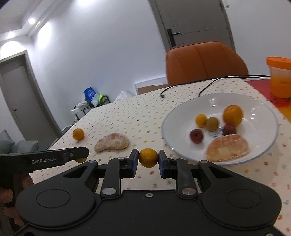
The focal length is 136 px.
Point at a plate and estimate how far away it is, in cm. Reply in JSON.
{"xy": [173, 141], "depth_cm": 21.0}
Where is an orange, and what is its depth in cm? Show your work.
Location: (148, 158)
Endpoints: (148, 148), (148, 168)
Apparent size = 168 - 148 = 20 px
Real size ≈ 1.9 cm
Distance = focal length * real size / apparent size = 136 * 1.9 / 20 = 12.9 cm
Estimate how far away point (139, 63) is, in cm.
165.9
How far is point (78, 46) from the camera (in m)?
1.628
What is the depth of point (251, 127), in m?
0.197
